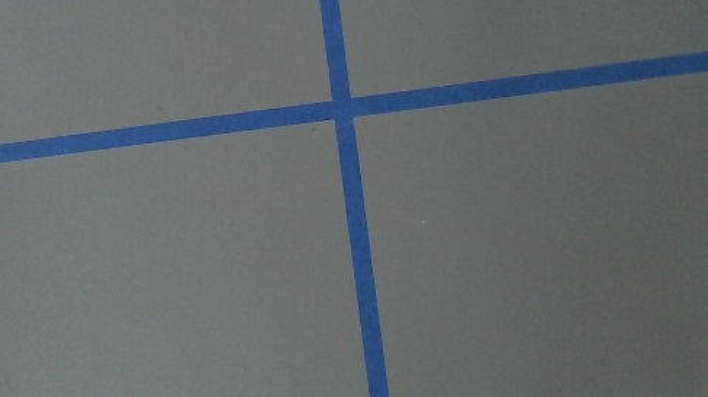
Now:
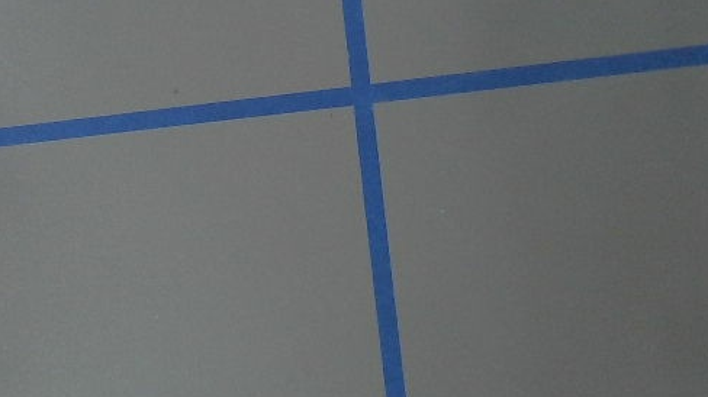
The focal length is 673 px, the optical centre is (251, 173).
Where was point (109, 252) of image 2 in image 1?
[96, 267]
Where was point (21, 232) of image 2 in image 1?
[9, 248]
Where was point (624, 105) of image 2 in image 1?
[600, 114]
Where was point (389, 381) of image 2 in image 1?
[374, 390]
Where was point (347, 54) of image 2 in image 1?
[327, 68]
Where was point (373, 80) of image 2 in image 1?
[353, 94]
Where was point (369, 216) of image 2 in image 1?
[351, 228]
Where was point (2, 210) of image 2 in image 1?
out of view
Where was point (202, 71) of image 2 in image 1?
[185, 87]
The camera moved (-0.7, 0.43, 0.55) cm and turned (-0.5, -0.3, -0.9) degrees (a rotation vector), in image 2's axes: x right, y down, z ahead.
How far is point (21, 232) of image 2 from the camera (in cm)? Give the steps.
In image 1: (9, 248)
Lens distortion: small
With the camera's turn undone = (9, 248) rotated by (0.5, 0.3, 0.9) degrees = (12, 238)
Disparity in x = 12 - 21 = -9 px, too small to triangulate
Depth ≈ 36.9 cm
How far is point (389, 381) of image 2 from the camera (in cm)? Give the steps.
In image 1: (374, 390)
Lens distortion: small
With the camera's turn undone = (374, 390) rotated by (0.5, 0.3, 0.9) degrees = (374, 386)
Disparity in x = 374 - 389 = -15 px
Pixels from centre = 374 - 251 = 123 px
Depth = (focal length × move right - pixels from centre × move ahead) / disparity = (673 × (-0.7) - 123 × 0.55) / (-15) = (-471.1 - 67.65) / (-15) = -538.75 / (-15) = 35.9 cm
